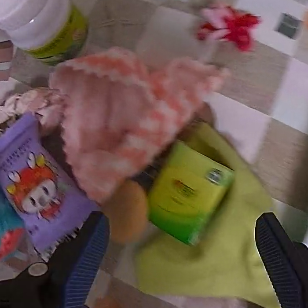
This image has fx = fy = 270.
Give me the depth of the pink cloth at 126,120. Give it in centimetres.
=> 19.1 centimetres.
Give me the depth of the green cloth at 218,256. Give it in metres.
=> 0.193 metres.
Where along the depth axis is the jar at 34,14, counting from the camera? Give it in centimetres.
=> 15.2 centimetres.
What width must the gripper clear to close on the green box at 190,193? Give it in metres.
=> 0.051 metres.
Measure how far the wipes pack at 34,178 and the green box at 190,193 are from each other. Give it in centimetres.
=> 12.1 centimetres.
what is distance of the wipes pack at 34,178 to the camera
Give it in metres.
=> 0.187 metres.
